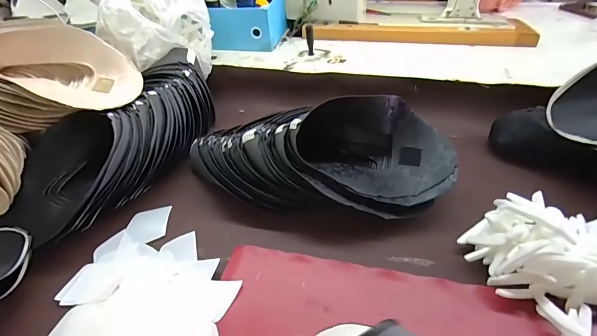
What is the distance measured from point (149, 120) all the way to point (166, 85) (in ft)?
0.33

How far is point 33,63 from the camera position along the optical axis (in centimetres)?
60.3

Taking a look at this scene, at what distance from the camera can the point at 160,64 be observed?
66.0 centimetres

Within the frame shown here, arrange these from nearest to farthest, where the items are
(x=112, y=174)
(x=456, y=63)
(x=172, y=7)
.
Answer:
(x=112, y=174) < (x=172, y=7) < (x=456, y=63)

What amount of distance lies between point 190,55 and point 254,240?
0.40 meters

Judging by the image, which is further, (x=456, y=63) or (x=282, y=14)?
(x=282, y=14)

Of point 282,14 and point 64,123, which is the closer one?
point 64,123

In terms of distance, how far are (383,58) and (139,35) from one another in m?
0.49

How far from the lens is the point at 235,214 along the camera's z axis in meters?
0.56

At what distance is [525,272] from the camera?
37.4cm

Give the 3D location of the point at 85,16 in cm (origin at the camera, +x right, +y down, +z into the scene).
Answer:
(-52.4, -37.1, 83.9)

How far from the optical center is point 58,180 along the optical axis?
1.810 ft

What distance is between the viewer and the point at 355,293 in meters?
0.40

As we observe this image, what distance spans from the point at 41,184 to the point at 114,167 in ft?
0.48

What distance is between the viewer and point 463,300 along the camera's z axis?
391mm

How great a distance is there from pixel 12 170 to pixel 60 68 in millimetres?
212

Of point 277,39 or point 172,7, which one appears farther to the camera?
point 277,39

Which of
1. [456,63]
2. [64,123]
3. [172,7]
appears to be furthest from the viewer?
[456,63]

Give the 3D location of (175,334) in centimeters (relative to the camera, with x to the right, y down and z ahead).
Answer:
(-13.6, 18.4, 37.7)

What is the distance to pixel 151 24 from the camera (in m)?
0.62

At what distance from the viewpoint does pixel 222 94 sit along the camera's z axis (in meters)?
0.77

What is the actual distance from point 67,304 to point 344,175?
397 millimetres

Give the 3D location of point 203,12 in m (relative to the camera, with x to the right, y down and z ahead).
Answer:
(-0.192, -0.313, 0.690)
